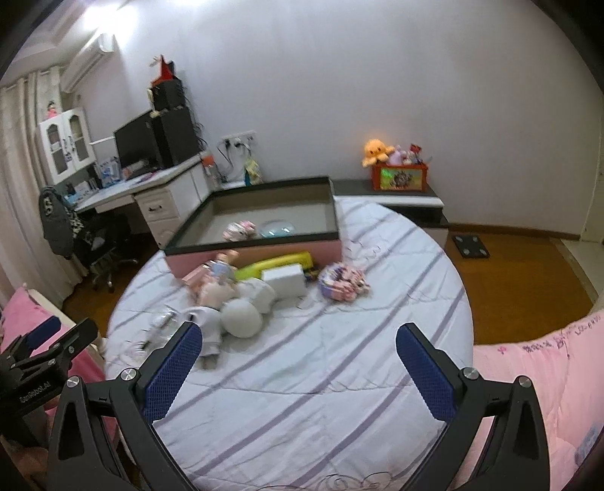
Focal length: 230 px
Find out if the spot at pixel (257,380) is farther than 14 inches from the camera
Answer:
No
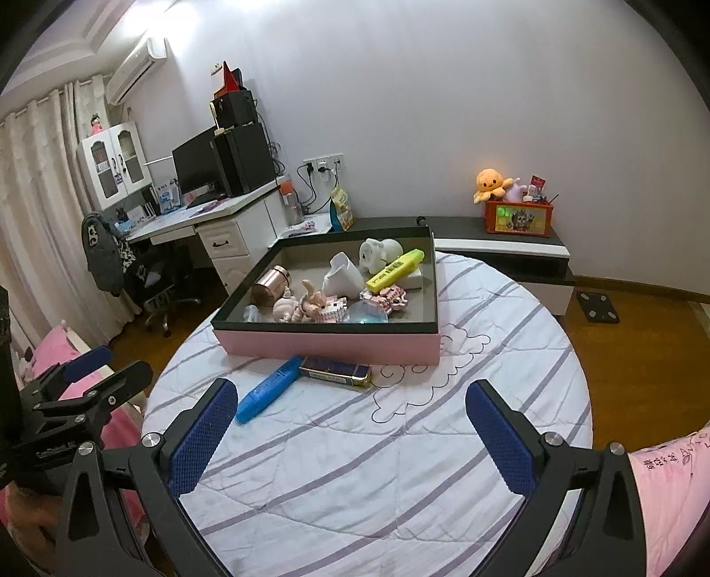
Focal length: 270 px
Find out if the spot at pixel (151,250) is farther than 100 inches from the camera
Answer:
No
